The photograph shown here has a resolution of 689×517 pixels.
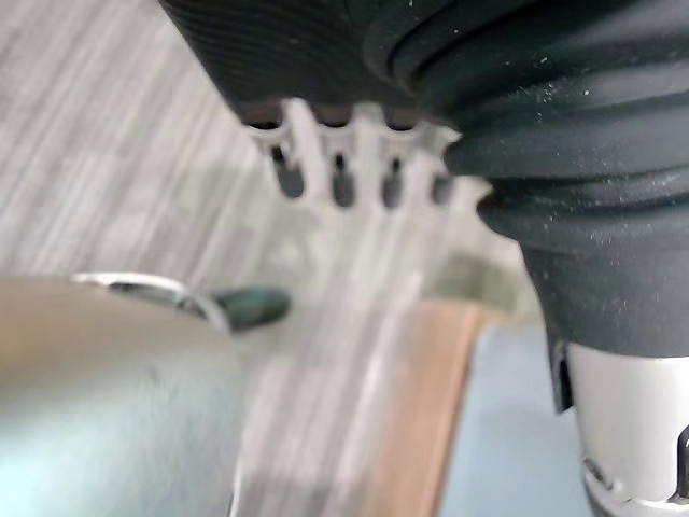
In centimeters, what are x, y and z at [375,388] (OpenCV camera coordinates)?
(4.2, 22.6, 62.3)

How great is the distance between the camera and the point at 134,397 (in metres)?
0.12

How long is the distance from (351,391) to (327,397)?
0.05 m

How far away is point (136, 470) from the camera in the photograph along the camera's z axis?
0.376 feet

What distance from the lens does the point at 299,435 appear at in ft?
1.87

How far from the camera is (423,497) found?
1.524 feet

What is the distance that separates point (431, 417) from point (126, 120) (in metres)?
0.66

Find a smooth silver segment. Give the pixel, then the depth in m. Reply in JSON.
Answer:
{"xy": [635, 432], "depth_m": 0.069}

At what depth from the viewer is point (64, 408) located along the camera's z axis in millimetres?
108

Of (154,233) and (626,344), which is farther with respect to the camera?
(154,233)

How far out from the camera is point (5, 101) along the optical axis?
47.3 centimetres

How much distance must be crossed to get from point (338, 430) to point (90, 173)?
0.58 metres

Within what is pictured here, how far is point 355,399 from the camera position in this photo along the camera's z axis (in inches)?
23.93

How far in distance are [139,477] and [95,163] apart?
0.55 m

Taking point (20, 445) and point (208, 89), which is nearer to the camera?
point (20, 445)

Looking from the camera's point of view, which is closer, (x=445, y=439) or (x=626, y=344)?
(x=626, y=344)

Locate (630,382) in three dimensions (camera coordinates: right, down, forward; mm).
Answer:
(54, 22, 63)

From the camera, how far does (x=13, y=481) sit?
0.09 metres
